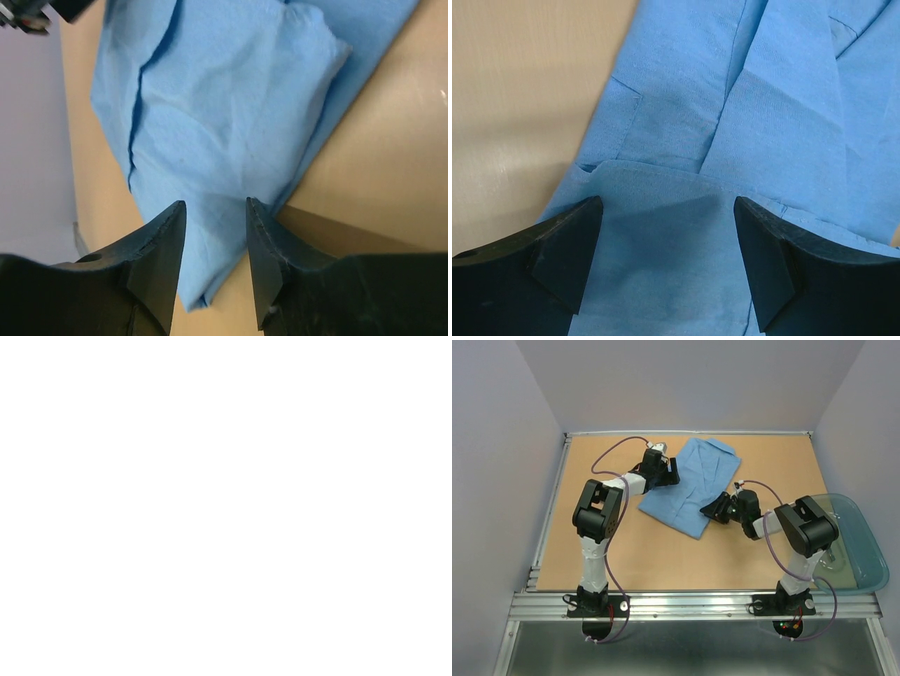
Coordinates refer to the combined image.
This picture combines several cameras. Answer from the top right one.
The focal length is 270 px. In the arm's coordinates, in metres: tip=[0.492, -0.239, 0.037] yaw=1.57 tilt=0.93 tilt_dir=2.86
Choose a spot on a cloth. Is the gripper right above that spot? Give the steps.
Cloth: at (732, 119)
Going straight down, the gripper lands at: (666, 201)
Error right in the picture ~ 0.040 m
Error up in the picture ~ 0.047 m
Picture right, in the arm's axes = (cos(yaw), sin(yaw)) = (cos(1.57), sin(1.57)) = (0.001, 1.000)
Picture up, in the arm's axes = (-sin(yaw), cos(yaw)) = (-1.000, 0.001)
Move = error right * picture right + error up * picture up = 0.040 * (0.001, 1.000) + 0.047 * (-1.000, 0.001) = (-0.047, 0.040) m
Goal = tip + move = (0.492, -0.239) + (-0.047, 0.040) = (0.445, -0.199) m
Length of the move = sqrt((-0.047)**2 + 0.040**2) = 0.062 m
Lined up (within 0.02 m)? 0.062 >= 0.02, so no
